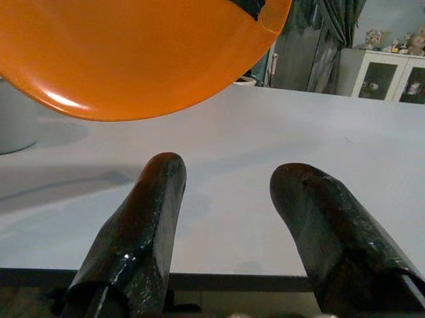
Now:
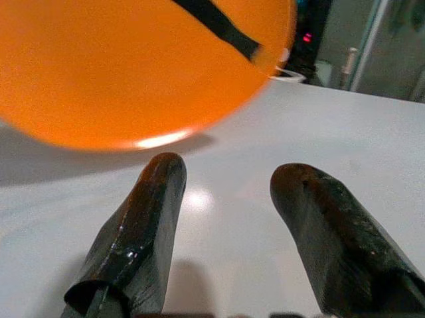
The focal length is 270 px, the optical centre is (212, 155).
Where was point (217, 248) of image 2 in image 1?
hidden
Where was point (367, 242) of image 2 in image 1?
on the gripper
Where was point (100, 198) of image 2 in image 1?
[243, 180]
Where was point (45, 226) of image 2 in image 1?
[239, 198]
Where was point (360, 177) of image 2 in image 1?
[347, 147]
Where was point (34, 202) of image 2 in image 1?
[211, 188]
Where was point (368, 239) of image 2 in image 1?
on the gripper
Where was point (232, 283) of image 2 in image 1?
hidden
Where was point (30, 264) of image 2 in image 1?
[260, 214]
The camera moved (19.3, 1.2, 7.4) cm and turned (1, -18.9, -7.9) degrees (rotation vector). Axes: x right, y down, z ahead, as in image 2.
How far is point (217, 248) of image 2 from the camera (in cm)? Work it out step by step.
In image 1: hidden, so can't triangulate
Estimated depth: about 14.8 cm
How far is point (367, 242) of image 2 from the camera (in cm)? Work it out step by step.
In image 1: it moves with the camera, so can't triangulate
Estimated depth: about 6.0 cm
